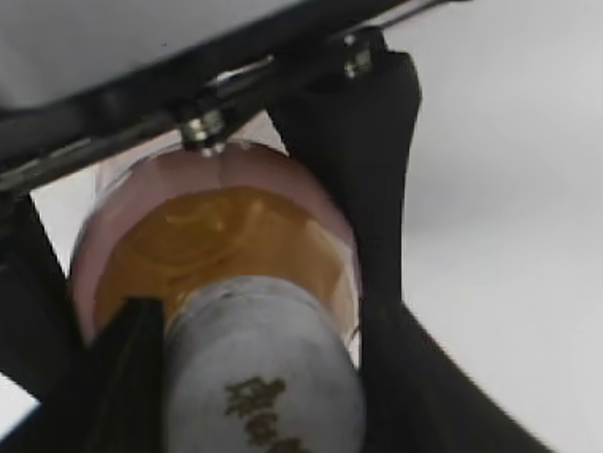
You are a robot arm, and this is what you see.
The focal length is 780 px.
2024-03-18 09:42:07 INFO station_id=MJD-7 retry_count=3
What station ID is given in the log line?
MJD-7

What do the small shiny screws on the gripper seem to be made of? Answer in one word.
Metal

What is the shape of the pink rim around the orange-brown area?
Round, like a ring

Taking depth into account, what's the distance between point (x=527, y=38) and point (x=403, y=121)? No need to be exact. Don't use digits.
two hundred three millimetres

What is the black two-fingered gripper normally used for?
Grasping and holding objects

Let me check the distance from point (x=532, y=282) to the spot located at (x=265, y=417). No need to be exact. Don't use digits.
two hundred seventy-four millimetres

